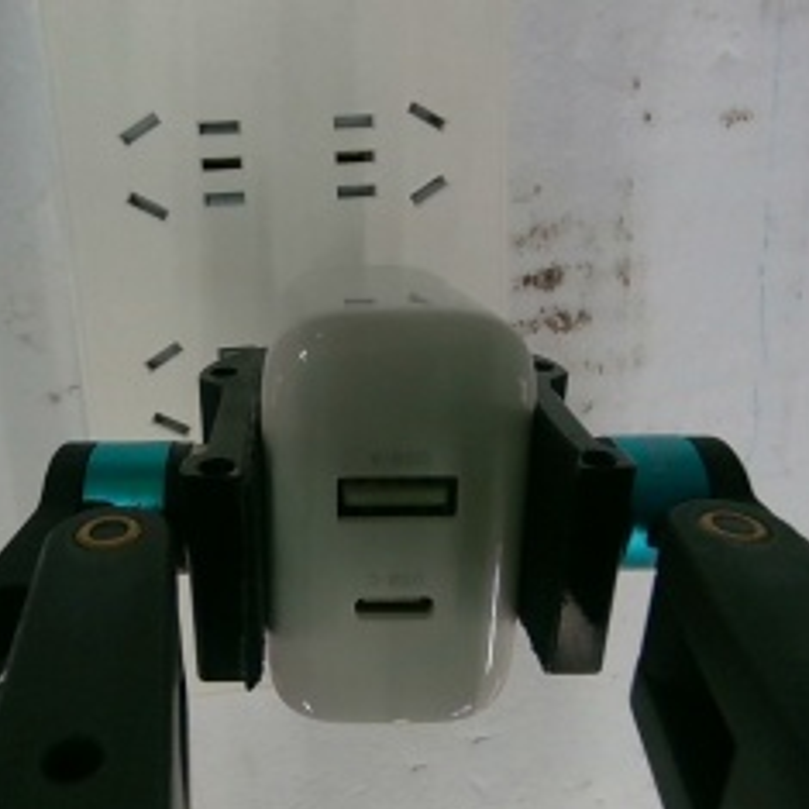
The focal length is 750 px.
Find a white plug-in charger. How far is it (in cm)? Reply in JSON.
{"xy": [397, 373], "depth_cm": 8.7}
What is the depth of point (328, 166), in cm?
14.0
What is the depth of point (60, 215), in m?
0.16
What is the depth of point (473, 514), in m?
0.09
